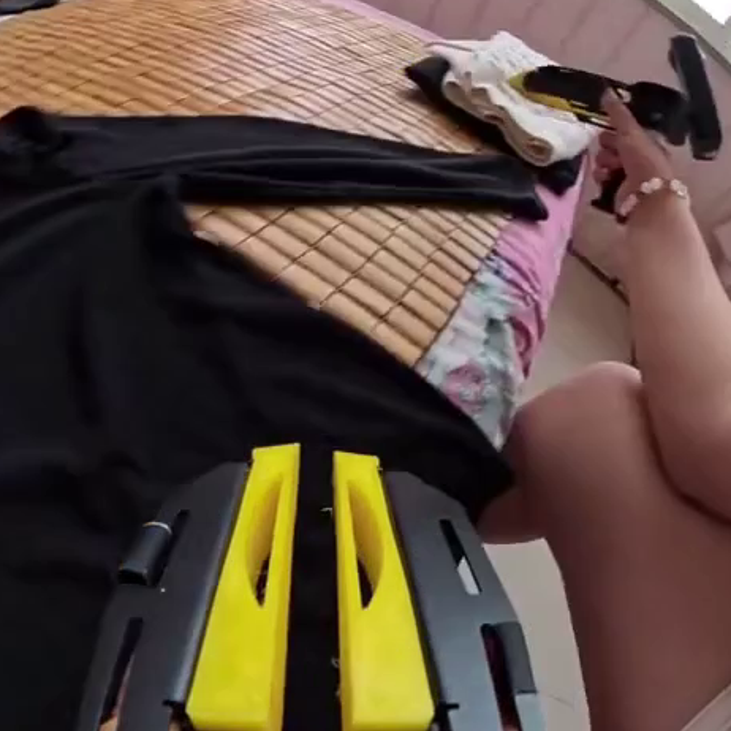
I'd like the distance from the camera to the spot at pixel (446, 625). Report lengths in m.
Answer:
around 0.07 metres
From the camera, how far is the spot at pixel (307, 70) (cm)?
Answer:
around 55 centimetres
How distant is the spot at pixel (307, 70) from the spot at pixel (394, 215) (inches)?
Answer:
around 12 inches
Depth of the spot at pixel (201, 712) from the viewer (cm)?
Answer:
around 5 centimetres
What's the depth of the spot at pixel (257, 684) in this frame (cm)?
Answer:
around 6 centimetres
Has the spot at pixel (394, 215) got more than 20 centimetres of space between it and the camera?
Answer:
yes
